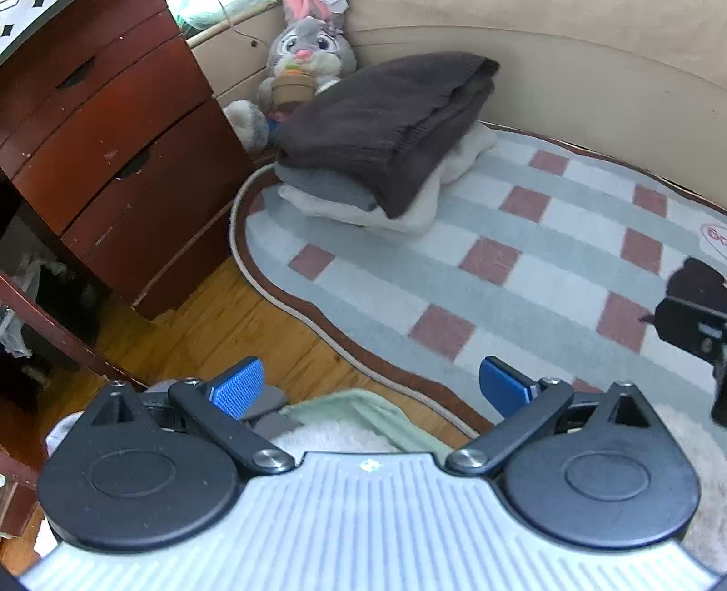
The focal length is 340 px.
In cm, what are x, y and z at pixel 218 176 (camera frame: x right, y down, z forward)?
(-26.1, -20.6, 51.3)

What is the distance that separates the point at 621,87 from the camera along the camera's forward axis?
0.371m

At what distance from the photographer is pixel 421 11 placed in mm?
494

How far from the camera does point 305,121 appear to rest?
42.8cm

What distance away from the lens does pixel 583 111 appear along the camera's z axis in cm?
46.3

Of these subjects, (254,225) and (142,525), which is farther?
(254,225)

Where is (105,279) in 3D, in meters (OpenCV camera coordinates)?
(-0.423, -0.027, 0.417)

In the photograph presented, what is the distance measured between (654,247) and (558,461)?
1.672ft

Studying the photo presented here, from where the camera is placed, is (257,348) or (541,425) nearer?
(541,425)

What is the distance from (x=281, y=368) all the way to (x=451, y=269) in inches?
10.38

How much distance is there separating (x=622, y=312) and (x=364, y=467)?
42.6 centimetres

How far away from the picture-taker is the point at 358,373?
403 mm

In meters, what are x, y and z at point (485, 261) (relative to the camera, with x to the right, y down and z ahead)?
(0.155, -0.048, 0.441)

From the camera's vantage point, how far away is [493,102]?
58.3 centimetres

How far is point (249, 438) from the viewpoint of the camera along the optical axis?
0.243 ft

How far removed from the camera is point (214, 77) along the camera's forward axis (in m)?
0.605

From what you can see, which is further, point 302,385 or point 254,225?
point 254,225

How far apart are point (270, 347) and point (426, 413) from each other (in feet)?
0.764

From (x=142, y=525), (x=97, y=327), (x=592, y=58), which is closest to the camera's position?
(x=142, y=525)

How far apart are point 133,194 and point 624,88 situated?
818mm

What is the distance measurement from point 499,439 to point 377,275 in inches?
16.04

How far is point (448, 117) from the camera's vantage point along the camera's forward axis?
1.319ft

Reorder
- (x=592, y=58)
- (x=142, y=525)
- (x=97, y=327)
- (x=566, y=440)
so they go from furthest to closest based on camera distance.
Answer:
(x=97, y=327), (x=592, y=58), (x=566, y=440), (x=142, y=525)
